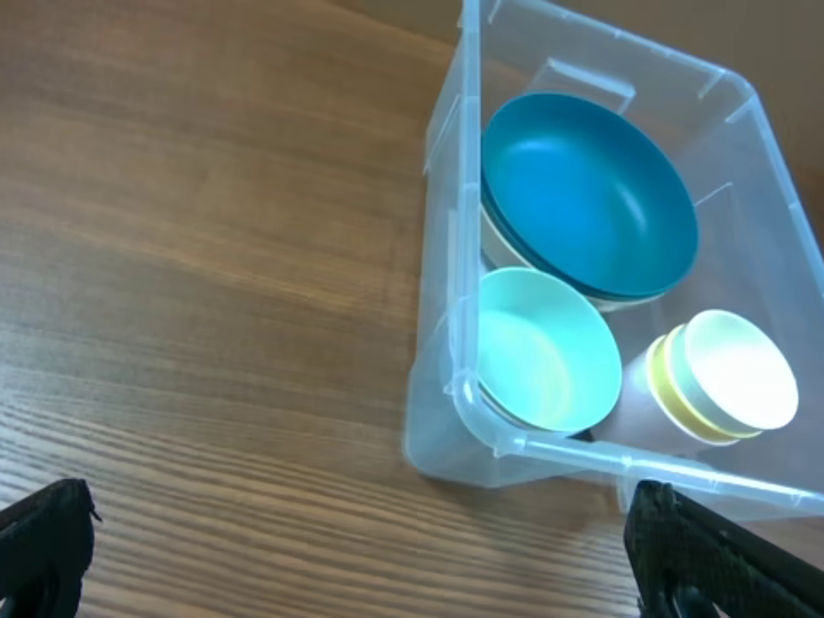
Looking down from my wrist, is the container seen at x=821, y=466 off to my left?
no
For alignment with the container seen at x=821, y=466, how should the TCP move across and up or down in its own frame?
right by 0.286 m, down by 0.167 m
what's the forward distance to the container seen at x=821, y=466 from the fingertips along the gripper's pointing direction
roughly 0.196 m
